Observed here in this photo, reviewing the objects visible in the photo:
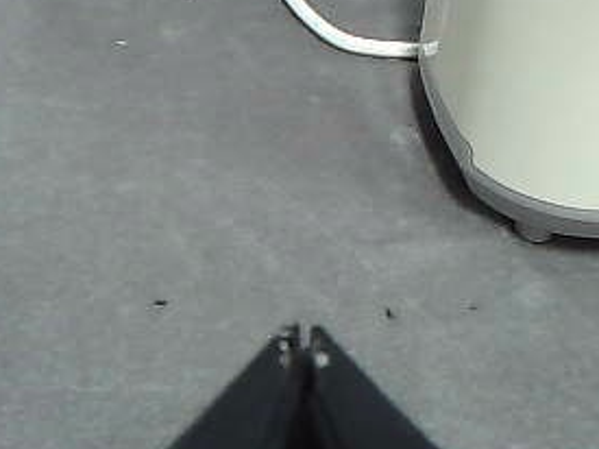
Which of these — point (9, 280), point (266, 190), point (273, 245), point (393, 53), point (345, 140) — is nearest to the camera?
point (9, 280)

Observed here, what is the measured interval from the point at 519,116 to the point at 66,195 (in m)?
0.17

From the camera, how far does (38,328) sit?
12.21 inches

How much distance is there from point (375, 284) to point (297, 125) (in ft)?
0.34

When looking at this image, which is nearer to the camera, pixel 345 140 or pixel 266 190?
pixel 266 190

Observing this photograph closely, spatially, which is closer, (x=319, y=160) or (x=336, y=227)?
(x=336, y=227)

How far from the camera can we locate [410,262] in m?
0.35

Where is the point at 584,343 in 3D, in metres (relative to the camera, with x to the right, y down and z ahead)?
(0.091, 0.038, 0.320)

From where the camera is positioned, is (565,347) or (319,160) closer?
(565,347)

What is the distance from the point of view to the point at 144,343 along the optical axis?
30.8 cm

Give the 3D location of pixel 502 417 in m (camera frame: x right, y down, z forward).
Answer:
(0.059, 0.056, 0.293)

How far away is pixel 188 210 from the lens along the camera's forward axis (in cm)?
36.3

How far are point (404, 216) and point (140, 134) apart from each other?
0.375 ft

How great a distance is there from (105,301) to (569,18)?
172 mm

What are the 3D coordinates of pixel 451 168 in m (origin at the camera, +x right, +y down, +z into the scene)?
(0.061, -0.022, 0.394)

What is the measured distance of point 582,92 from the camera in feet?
1.02

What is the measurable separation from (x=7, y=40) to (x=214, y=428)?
1.285ft

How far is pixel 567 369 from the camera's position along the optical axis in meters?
0.31

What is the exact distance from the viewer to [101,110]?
0.41m

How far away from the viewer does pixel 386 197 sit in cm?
37.7

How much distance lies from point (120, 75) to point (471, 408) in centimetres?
22.7

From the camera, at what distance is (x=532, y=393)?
0.30m

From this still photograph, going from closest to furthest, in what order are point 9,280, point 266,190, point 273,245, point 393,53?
point 9,280, point 273,245, point 266,190, point 393,53
